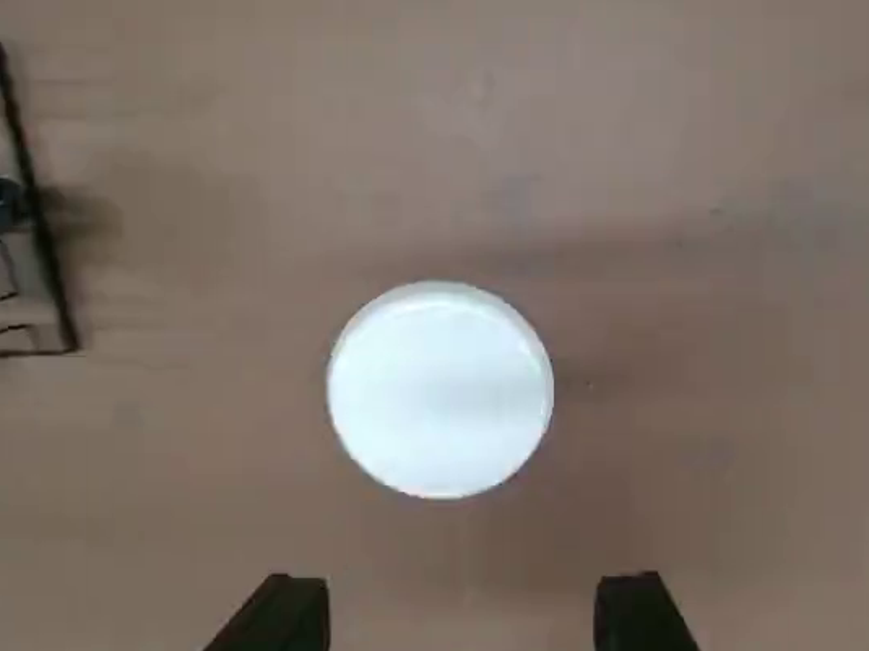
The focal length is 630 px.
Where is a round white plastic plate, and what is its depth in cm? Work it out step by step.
Position in the image: (439, 385)
Endpoints: (327, 390), (553, 390)
Apparent size = 553 - 327 = 226 px
True size ≈ 17.9 cm
Distance = focal length · true size / apparent size = 630 · 17.9 / 226 = 49.9 cm
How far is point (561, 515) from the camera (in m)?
0.552
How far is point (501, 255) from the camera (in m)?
0.481
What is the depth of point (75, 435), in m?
0.540
